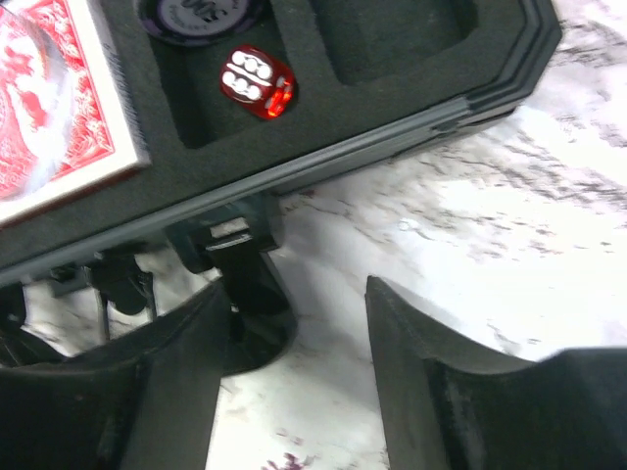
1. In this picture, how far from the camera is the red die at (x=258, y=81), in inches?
4.7
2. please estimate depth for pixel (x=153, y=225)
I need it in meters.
0.127
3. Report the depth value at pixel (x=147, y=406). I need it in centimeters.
7.2
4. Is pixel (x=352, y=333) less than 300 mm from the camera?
Yes
